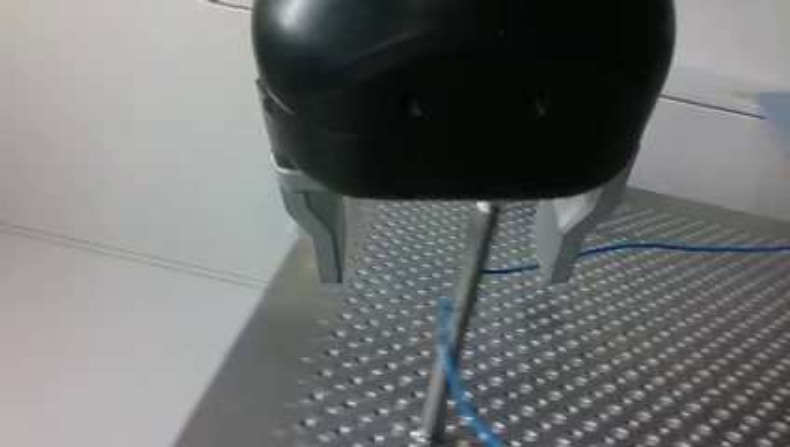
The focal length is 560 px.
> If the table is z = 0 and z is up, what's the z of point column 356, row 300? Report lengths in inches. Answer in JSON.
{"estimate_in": 0.0}
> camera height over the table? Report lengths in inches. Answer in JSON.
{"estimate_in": 10.2}
